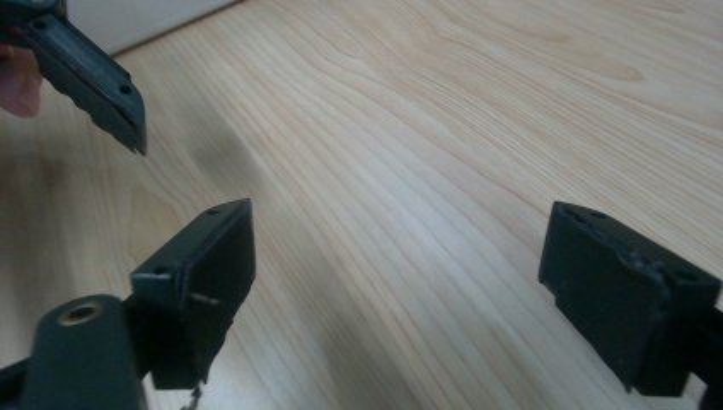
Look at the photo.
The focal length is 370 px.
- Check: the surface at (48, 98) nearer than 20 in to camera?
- Yes.
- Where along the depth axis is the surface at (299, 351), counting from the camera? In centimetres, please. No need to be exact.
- It's 12 cm away.
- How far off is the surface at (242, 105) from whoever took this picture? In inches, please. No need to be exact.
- Around 8 in.
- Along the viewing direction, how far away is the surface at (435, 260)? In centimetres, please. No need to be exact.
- Estimated at 14 cm.
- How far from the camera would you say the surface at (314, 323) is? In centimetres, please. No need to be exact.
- Around 13 cm.
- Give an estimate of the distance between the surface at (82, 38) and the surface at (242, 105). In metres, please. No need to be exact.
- Roughly 0.09 m.
